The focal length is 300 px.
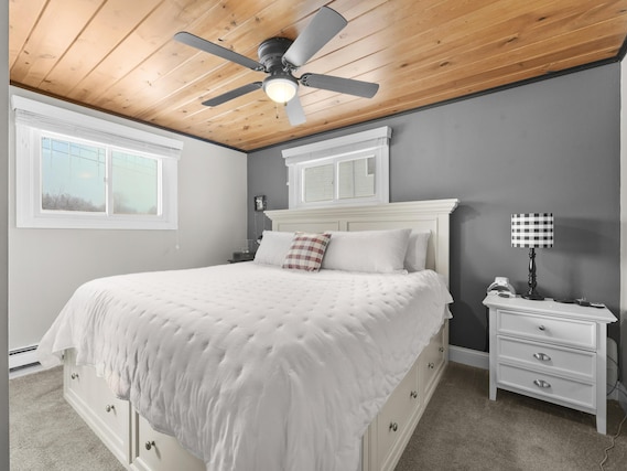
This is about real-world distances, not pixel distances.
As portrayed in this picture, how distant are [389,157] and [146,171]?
2597 millimetres

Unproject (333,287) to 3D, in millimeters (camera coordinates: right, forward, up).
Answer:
(108, 1658, -289)

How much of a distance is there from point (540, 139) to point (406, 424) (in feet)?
7.24

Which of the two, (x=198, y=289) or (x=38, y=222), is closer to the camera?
(x=198, y=289)

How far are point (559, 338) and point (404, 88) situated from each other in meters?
2.04

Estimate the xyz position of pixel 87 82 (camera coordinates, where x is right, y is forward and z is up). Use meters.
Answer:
(-1.77, 2.27, 1.20)

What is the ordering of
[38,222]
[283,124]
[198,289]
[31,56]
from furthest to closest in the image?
[283,124] > [38,222] > [31,56] > [198,289]

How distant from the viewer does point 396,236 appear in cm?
237

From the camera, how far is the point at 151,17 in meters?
1.61

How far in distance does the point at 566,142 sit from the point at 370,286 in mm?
1836

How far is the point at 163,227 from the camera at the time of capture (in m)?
3.23

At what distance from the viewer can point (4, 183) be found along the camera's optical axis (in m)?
0.37

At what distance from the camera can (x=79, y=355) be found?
1495 millimetres

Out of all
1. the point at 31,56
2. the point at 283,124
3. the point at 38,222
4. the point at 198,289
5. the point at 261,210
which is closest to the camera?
the point at 198,289

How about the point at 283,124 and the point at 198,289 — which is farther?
the point at 283,124

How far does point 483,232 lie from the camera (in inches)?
97.6

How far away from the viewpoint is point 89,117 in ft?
8.62

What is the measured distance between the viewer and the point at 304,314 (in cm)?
110

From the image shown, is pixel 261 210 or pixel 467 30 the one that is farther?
pixel 261 210

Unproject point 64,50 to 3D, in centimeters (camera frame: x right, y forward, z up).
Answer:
(-161, 187, 119)

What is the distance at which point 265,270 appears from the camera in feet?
7.69

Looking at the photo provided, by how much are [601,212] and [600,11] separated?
1206mm

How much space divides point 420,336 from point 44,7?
8.60 feet
